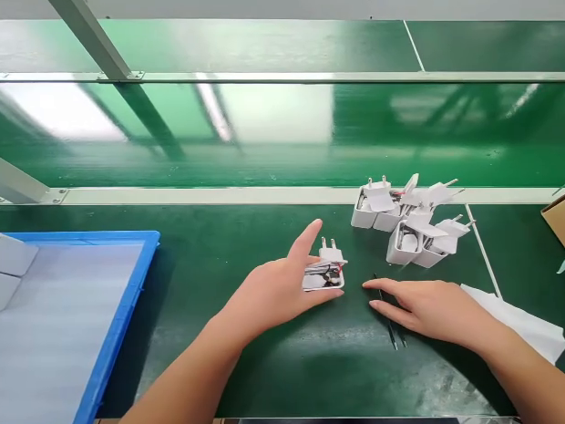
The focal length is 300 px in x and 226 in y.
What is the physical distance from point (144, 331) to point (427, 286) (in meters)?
0.338

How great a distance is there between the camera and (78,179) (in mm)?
557

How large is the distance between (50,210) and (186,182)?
0.708ft

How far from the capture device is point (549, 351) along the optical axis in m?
0.270

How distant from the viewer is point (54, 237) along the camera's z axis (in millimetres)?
433

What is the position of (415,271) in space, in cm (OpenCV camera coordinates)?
(18.8, 11.1, 38.9)

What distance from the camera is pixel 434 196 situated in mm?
354

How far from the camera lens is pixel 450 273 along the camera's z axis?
0.392 m

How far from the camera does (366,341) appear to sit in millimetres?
310

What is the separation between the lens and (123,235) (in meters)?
0.418

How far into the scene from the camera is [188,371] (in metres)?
0.238

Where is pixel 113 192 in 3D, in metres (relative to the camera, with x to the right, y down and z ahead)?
(-0.262, -0.038, 0.514)

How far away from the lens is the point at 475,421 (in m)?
0.683

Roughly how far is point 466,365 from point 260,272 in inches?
10.48

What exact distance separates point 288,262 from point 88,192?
407mm

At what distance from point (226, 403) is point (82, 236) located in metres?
0.332

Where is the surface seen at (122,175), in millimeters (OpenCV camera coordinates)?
(-267, -79, 560)

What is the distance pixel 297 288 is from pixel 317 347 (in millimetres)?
124
